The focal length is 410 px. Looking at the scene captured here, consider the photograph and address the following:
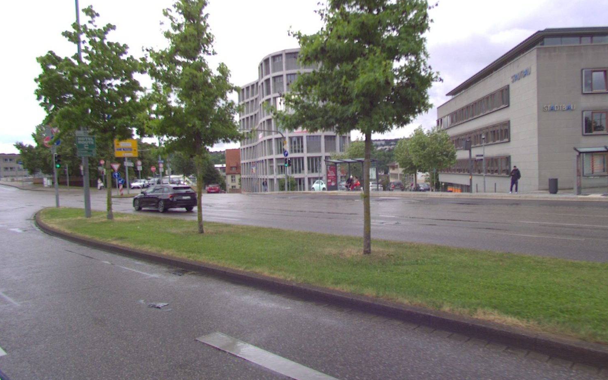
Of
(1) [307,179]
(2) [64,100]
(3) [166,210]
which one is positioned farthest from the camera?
(1) [307,179]

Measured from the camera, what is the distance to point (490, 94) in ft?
136

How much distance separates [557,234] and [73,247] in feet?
42.7

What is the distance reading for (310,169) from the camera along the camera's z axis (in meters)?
72.8

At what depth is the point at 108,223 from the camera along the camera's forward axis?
1559 centimetres

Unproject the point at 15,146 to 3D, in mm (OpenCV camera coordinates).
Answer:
(-44056, -6553, 64974)

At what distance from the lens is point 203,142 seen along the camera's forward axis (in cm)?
1169

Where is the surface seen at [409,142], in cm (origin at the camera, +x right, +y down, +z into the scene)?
(926, -399, 3524)

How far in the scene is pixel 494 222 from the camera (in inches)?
571

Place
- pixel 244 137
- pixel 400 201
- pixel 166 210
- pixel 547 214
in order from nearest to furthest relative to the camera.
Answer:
1. pixel 244 137
2. pixel 547 214
3. pixel 166 210
4. pixel 400 201

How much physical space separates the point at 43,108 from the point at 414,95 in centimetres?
1356

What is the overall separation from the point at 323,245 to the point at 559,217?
11757 mm

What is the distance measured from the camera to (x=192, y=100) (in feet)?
36.5

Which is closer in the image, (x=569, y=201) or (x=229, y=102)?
(x=229, y=102)

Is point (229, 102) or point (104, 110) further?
point (104, 110)

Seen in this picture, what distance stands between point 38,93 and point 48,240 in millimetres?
5523

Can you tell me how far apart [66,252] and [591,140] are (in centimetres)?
3597

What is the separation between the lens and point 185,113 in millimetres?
10637

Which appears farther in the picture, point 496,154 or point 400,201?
point 496,154

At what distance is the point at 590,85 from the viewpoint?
3092 centimetres

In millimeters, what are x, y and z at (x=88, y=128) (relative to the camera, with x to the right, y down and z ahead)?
(-8138, -2259, 15889)

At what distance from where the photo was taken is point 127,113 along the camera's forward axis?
52.7ft

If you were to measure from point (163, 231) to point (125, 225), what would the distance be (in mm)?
3093
